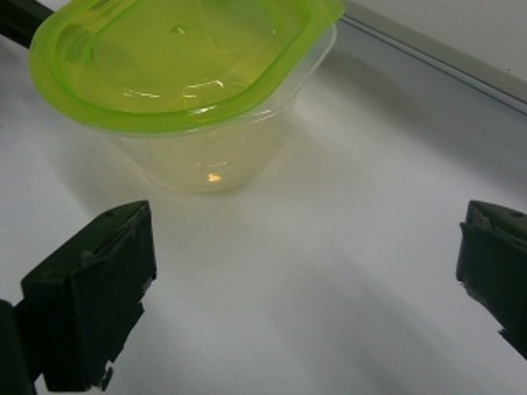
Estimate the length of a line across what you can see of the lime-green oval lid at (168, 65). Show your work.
Actual span ≈ 9.2 cm
Edges: (30, 65), (293, 65)
Span in pixels = 293 - 30 = 263 px
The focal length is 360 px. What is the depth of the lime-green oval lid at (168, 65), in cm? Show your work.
Distance from the camera = focal length · actual span / span in pixels = 360 · 9.2 / 263 = 12.6 cm
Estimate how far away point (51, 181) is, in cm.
17.6
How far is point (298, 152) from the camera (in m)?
0.17
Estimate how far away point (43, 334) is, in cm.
6.1
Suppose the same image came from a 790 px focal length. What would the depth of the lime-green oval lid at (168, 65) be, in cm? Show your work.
Distance from the camera = focal length · actual span / span in pixels = 790 · 9.2 / 263 = 27.6 cm
